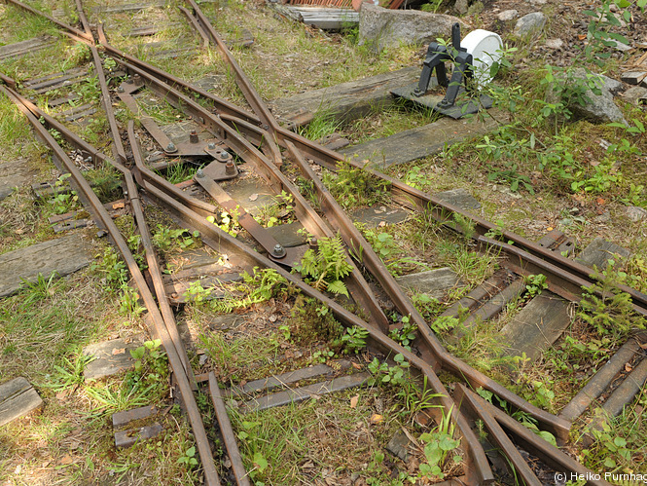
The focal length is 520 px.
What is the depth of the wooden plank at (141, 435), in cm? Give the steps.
Endpoints: (114, 440), (162, 429)
Physical span: about 30.3 cm
Apparent span = sqrt((162 - 114)^2 + (440 - 429)^2) = 49 px
Distance = focal length * physical span / apparent span = 520 * 30.3 / 49 = 321.6 cm
